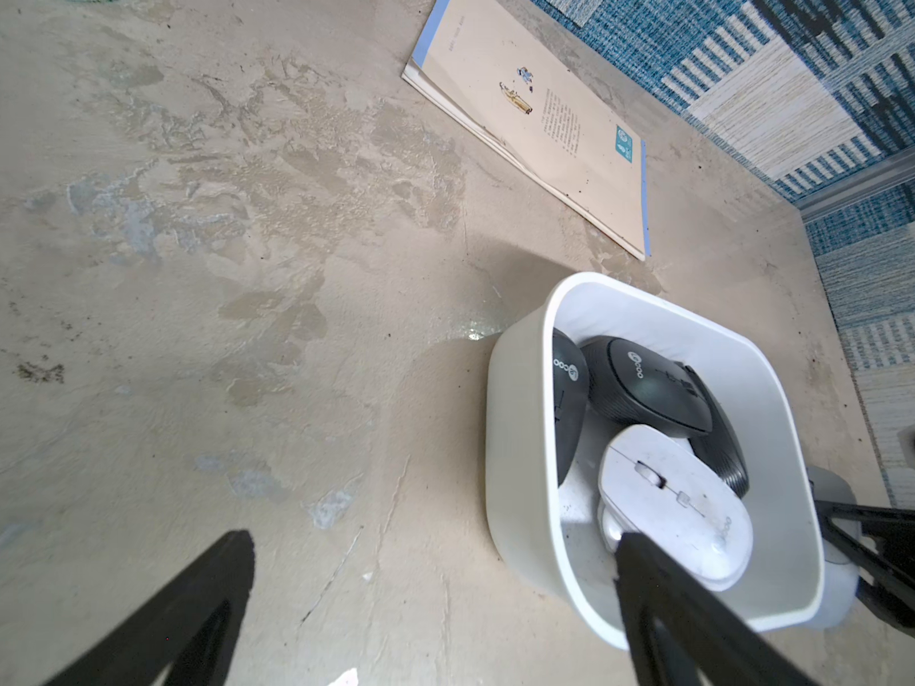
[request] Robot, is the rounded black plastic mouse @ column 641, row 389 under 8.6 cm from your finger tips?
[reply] Nope
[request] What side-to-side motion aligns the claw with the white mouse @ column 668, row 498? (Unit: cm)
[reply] 12.9 cm right
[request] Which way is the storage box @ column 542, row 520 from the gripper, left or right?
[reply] Right
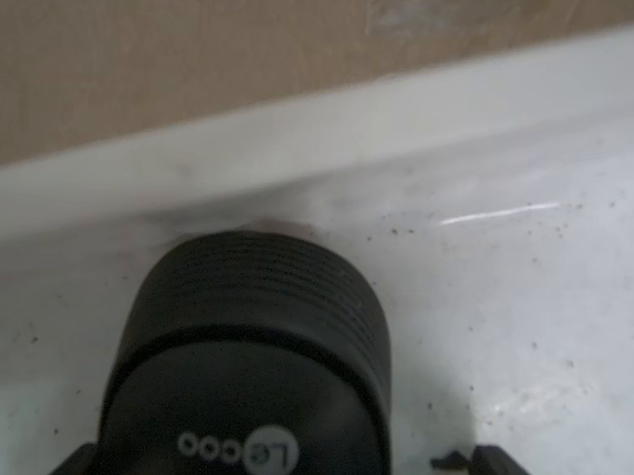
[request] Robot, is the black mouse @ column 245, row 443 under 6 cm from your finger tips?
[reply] Yep
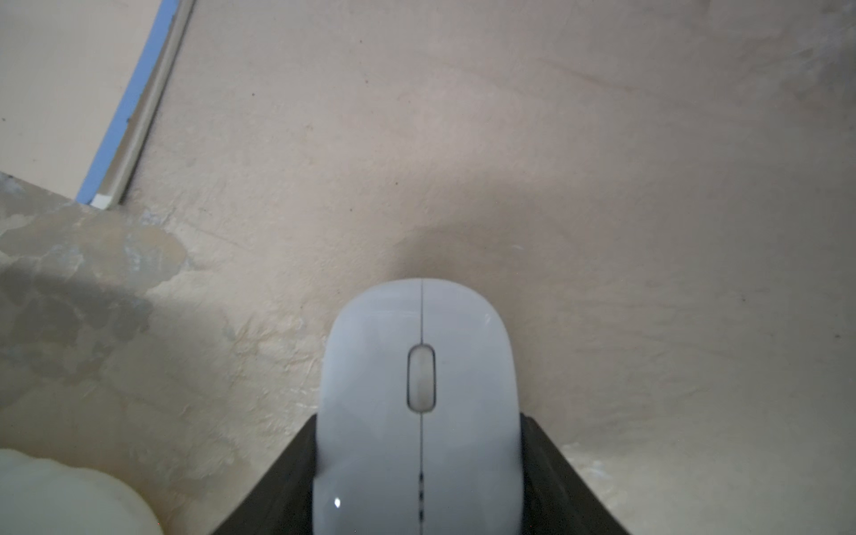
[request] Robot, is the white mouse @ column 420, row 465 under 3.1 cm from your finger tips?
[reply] Yep
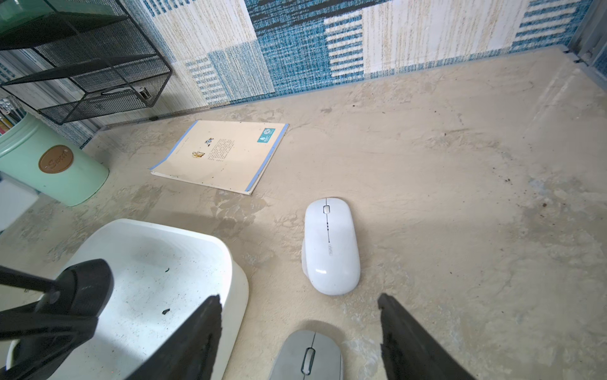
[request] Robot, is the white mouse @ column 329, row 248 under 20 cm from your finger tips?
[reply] Yep
